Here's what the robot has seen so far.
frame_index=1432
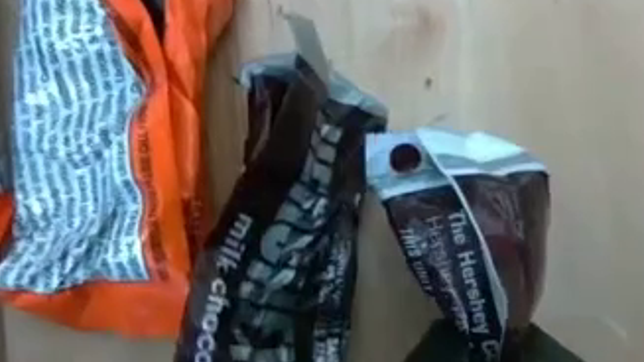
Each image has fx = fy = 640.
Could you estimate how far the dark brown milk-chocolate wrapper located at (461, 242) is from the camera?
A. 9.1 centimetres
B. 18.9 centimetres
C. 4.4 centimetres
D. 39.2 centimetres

A. 9.1 centimetres

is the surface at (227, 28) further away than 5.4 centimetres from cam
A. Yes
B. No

A. Yes

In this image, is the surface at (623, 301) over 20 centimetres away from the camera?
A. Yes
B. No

B. No

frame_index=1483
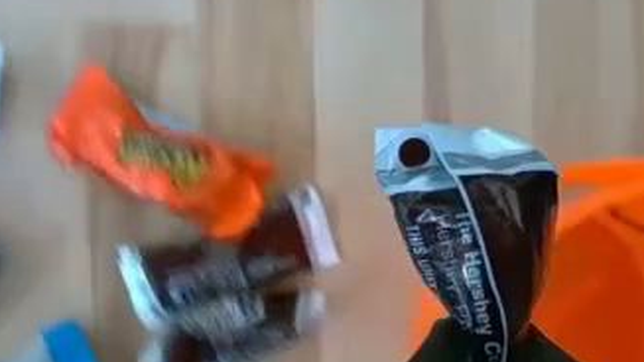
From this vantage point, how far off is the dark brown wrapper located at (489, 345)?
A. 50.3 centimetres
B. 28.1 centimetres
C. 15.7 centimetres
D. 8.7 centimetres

D. 8.7 centimetres

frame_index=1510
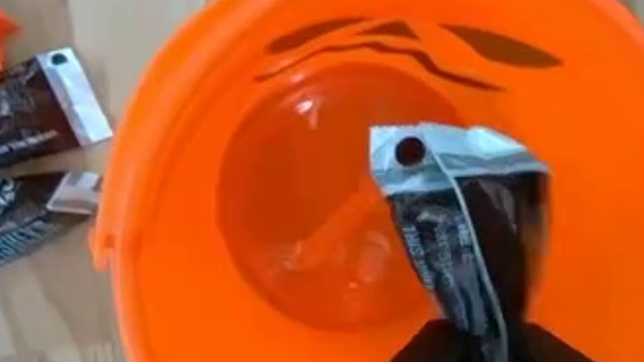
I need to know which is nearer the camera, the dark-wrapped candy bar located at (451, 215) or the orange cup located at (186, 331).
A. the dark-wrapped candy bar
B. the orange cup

A. the dark-wrapped candy bar

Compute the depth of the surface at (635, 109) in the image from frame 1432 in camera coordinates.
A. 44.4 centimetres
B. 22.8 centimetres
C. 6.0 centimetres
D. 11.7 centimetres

D. 11.7 centimetres

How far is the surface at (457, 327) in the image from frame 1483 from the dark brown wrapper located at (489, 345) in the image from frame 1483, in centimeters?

1.1 centimetres

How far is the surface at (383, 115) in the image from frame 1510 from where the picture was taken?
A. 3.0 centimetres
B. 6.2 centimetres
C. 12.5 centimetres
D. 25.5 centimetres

D. 25.5 centimetres

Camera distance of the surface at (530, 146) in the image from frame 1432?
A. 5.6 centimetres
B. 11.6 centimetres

B. 11.6 centimetres

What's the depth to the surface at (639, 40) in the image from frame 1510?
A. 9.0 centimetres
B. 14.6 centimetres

B. 14.6 centimetres

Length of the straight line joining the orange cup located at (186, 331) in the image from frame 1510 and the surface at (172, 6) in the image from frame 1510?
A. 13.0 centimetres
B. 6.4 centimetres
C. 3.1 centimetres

A. 13.0 centimetres

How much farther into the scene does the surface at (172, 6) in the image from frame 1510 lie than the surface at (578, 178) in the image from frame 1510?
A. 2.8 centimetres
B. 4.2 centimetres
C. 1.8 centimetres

B. 4.2 centimetres

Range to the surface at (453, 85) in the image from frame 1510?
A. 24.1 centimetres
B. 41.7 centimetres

A. 24.1 centimetres

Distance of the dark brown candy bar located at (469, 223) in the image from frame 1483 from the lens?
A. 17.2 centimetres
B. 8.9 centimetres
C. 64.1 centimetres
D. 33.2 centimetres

B. 8.9 centimetres

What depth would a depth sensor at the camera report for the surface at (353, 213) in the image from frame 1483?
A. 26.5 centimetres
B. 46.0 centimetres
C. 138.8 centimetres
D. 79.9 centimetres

A. 26.5 centimetres

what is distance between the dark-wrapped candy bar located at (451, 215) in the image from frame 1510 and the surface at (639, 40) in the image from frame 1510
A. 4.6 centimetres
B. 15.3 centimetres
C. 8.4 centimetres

C. 8.4 centimetres

